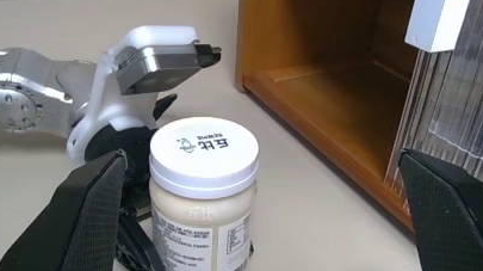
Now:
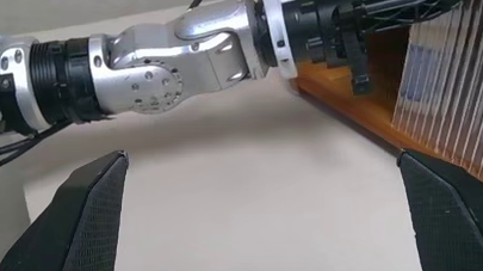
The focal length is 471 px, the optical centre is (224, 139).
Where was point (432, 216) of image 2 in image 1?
on the gripper
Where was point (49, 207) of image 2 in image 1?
on the gripper
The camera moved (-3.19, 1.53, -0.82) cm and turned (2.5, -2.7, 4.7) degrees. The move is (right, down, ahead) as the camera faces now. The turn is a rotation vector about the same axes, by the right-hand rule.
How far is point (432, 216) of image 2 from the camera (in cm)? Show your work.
Same point in image 1: it moves with the camera, so can't triangulate
Estimated depth ≈ 9.1 cm
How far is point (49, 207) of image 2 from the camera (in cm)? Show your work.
Same point in image 1: it moves with the camera, so can't triangulate
Estimated depth ≈ 8.2 cm
